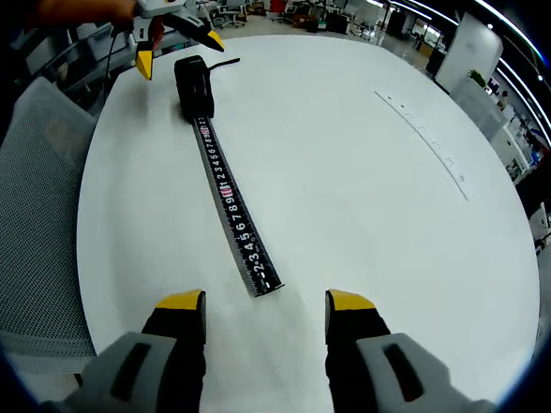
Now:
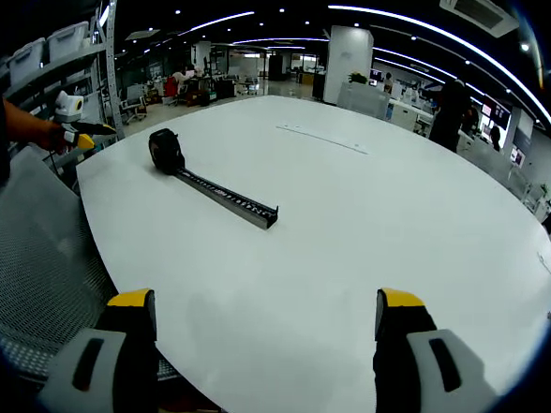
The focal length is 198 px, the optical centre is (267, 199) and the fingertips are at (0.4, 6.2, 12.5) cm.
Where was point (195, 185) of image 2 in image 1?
[202, 149]
